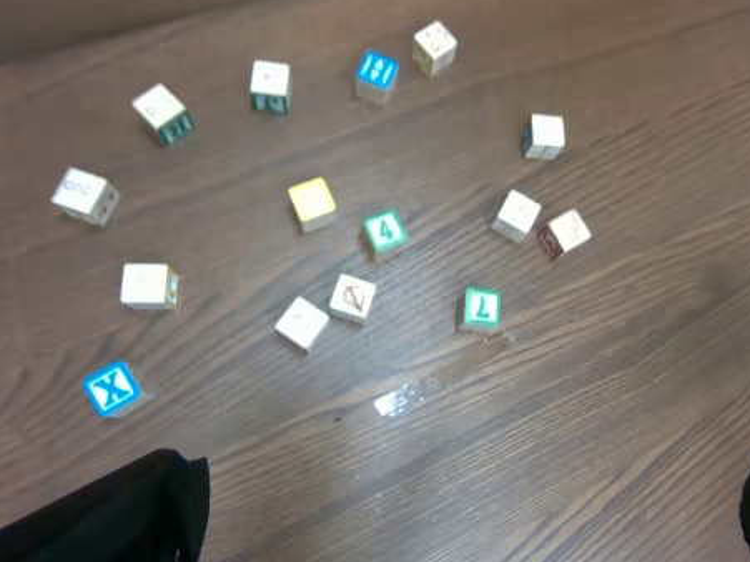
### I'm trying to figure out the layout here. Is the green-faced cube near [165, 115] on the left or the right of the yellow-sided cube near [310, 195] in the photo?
left

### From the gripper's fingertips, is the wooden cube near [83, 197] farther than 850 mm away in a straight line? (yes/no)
no

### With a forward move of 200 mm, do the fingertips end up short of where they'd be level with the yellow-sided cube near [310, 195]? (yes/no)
yes

